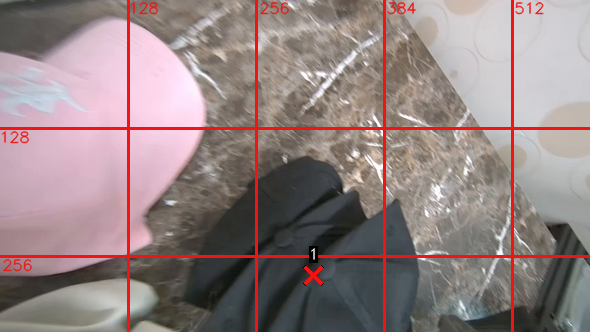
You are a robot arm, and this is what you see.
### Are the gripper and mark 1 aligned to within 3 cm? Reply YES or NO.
NO.

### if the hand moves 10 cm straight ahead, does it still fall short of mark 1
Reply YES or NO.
NO.

